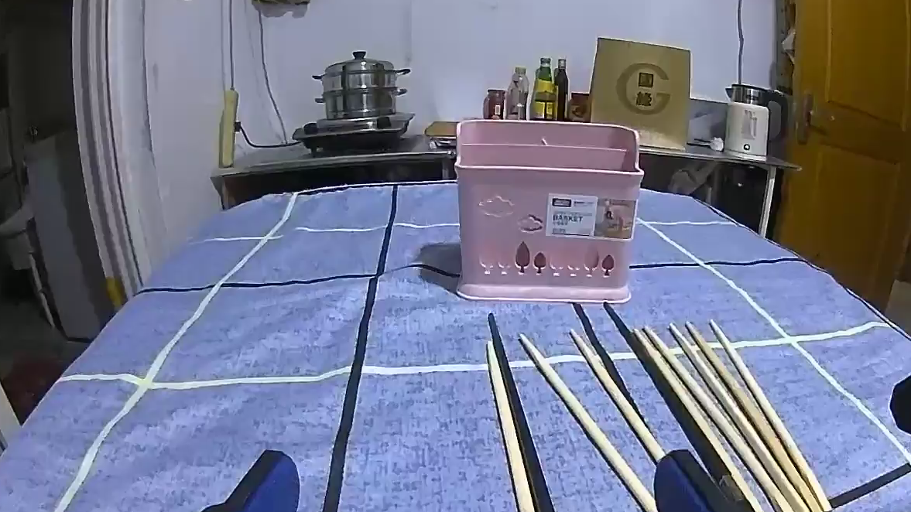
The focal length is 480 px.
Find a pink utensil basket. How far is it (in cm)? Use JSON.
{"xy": [546, 194], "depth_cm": 34.8}
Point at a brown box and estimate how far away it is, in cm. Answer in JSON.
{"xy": [640, 83], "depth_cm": 116.1}
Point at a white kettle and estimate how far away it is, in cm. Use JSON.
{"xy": [748, 121], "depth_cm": 119.4}
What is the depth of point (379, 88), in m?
1.323
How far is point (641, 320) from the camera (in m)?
0.353
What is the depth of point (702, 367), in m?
0.290
